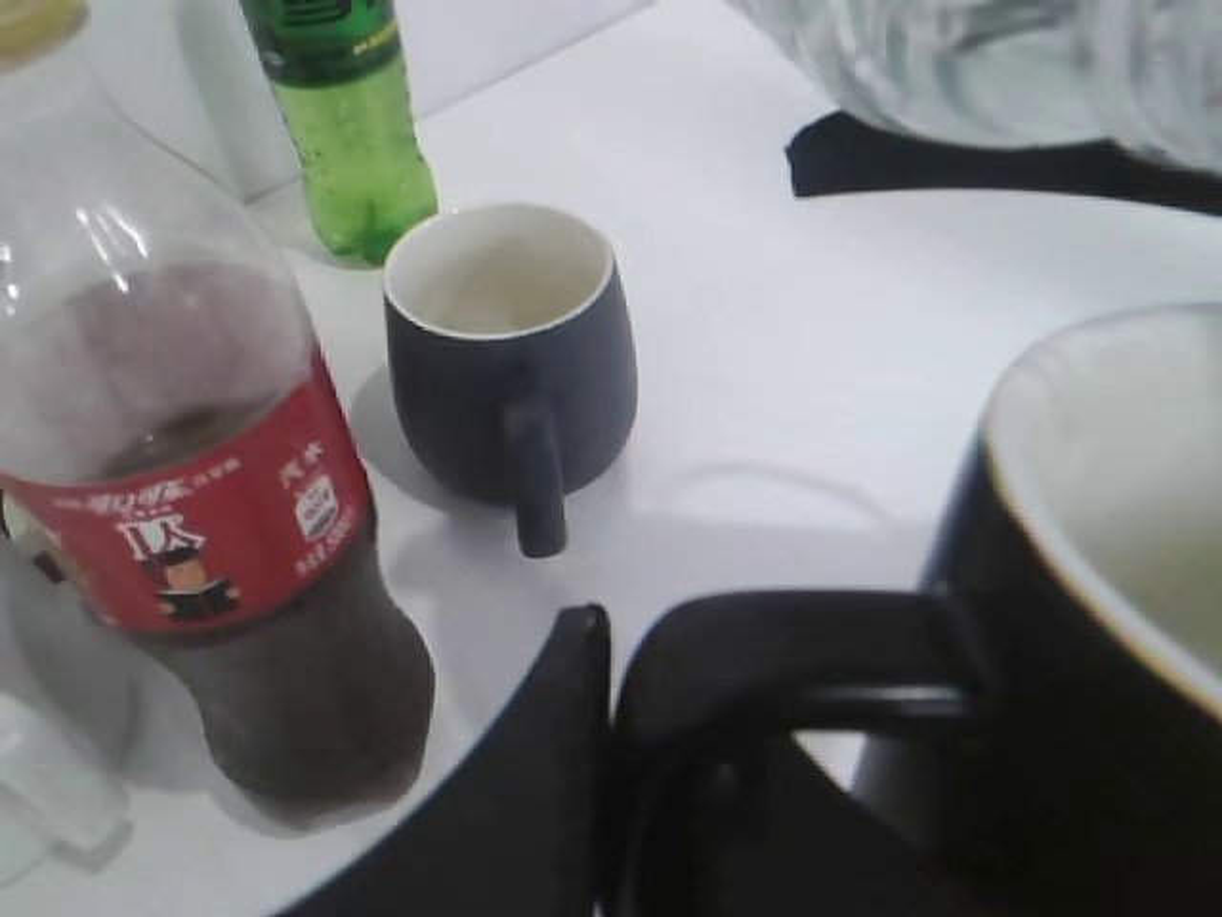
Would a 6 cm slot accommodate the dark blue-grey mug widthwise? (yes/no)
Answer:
no
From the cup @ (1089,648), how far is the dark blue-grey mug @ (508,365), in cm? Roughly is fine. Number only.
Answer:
24
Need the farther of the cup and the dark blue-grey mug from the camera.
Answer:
dark blue-grey mug
